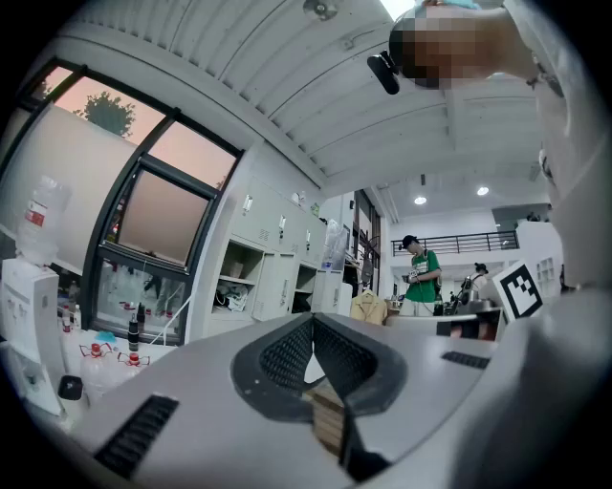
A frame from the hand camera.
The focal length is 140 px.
Query: closer to camera: the spot at (281,291) or the spot at (279,143)?
Result: the spot at (281,291)
Query: At which pixel can you see a green shirt, and how far away, in feet?
Result: (422,292), 5 ft
Query: How far do you reckon the spot at (219,213) is from the spot at (262,237)? A rough figure will do.
Result: 2 ft
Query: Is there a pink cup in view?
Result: no
